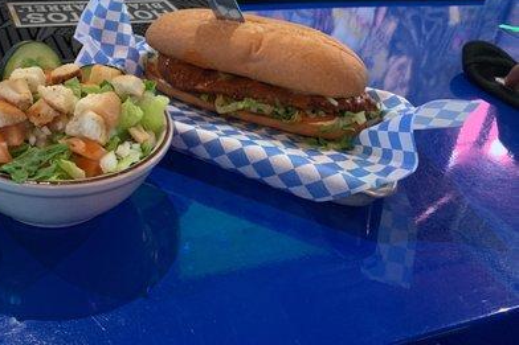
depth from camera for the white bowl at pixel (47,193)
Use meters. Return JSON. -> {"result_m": 0.464}
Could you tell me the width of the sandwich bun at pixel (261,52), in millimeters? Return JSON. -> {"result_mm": 78}
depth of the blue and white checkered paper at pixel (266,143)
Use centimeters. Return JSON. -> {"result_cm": 59.4}
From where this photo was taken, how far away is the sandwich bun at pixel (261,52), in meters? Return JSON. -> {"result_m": 0.651}
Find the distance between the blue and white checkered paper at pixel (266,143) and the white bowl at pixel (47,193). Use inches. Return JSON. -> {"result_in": 7.6}
